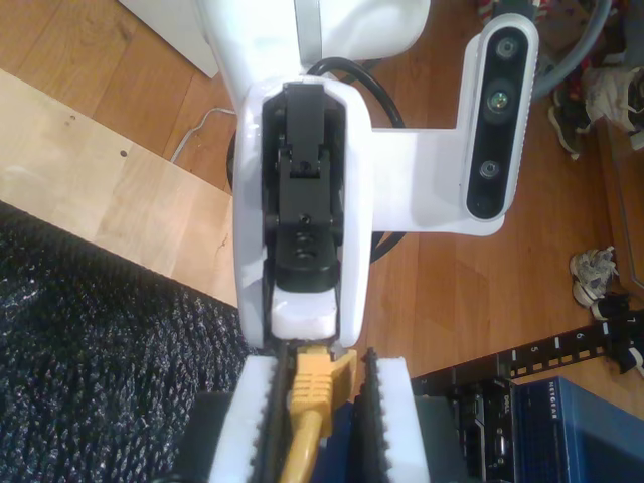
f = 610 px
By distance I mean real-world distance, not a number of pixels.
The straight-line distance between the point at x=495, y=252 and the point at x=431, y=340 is 0.62 m.
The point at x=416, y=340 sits 1.97 m from the camera.
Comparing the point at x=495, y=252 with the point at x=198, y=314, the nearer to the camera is the point at x=198, y=314.
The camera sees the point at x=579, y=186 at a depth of 3.14 m.
